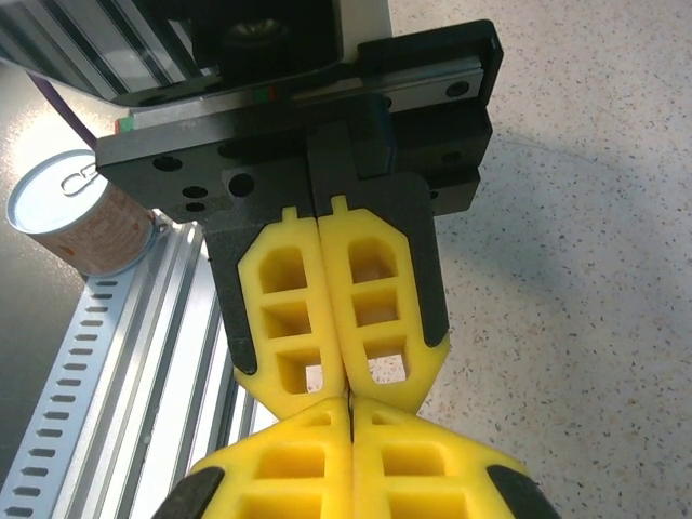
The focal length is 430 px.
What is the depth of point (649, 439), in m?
0.23
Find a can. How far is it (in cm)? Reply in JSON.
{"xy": [63, 204], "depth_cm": 28.5}
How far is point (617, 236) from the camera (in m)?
0.29
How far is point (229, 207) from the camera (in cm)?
12.6
